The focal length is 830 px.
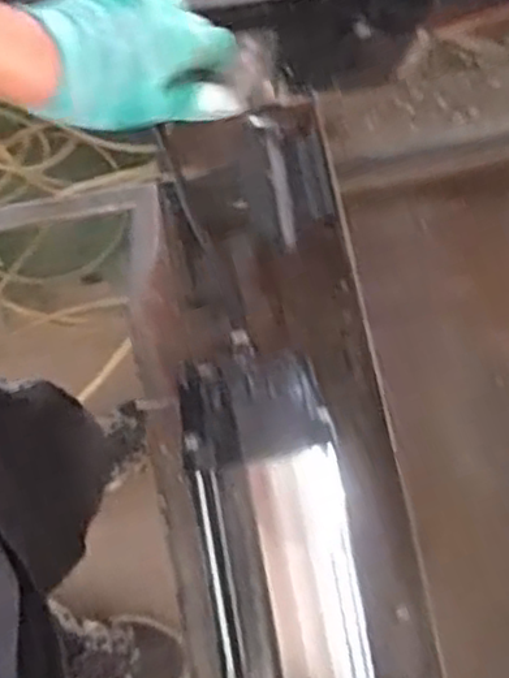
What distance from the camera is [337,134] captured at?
0.59m

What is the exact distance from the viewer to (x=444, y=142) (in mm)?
616

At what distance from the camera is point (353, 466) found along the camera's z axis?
57.6 centimetres

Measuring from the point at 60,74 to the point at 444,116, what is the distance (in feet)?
0.91

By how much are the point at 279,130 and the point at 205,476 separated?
23.7cm

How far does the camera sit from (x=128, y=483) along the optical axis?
1294 mm

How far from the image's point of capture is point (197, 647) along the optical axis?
545 mm

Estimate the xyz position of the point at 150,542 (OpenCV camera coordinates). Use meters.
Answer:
(-0.151, 0.289, 1.286)

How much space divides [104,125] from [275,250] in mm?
144

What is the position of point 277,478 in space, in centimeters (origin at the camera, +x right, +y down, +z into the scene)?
(1.4, 7.5, 48.2)

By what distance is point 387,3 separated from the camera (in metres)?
0.58

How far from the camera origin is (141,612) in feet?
4.16

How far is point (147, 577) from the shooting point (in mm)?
1277

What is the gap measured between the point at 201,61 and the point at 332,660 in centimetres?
36.1

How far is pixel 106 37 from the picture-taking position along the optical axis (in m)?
0.47

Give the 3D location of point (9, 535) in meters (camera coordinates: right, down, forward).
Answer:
(-0.144, 0.112, 0.520)
